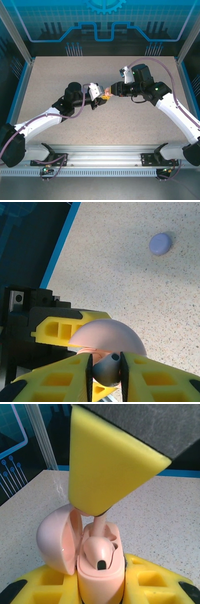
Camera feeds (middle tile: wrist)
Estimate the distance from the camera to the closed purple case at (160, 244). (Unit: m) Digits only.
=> 0.384
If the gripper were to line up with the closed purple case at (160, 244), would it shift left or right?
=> right
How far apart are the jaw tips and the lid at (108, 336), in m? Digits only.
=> 0.021
